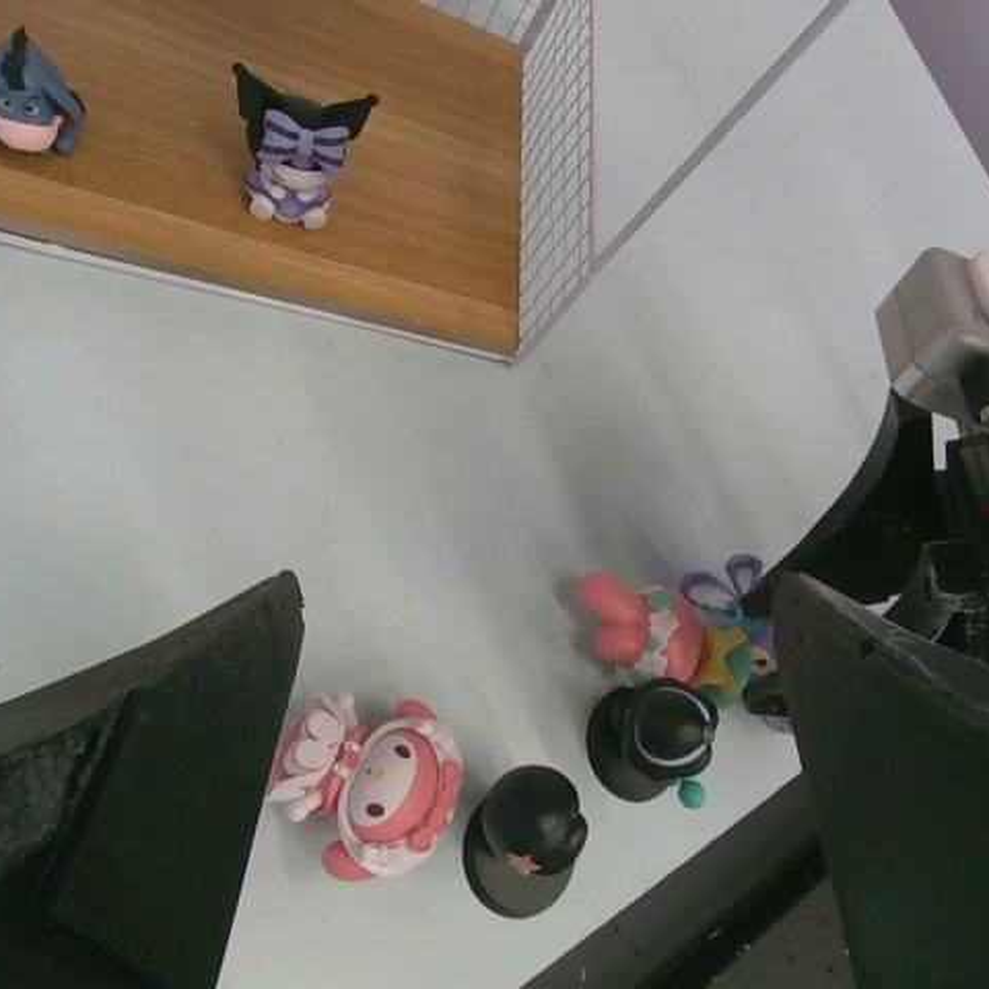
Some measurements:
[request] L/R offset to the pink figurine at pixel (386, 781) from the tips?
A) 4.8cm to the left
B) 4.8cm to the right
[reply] A
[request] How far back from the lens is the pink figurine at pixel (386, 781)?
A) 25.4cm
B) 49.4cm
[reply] A
